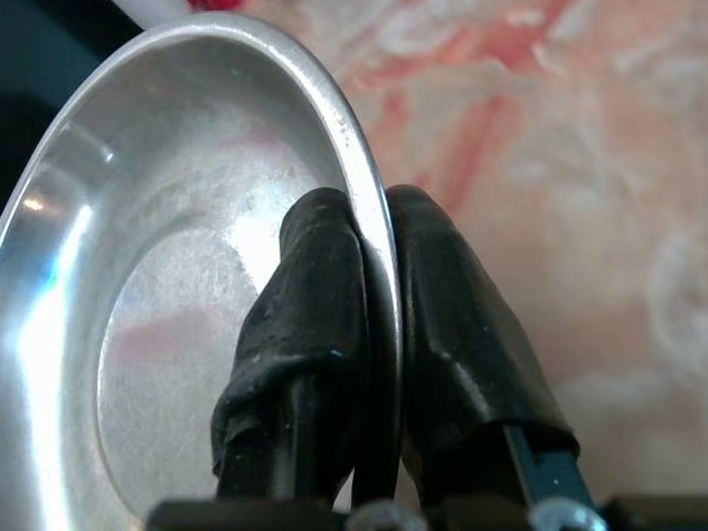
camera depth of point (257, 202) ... 5.2 inches
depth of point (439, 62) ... 10.7 inches
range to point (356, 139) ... 3.1 inches
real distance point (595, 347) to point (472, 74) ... 6.6 inches
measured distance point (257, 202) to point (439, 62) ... 7.7 inches
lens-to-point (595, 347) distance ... 6.3 inches
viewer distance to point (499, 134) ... 8.8 inches
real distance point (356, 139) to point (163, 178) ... 4.3 inches
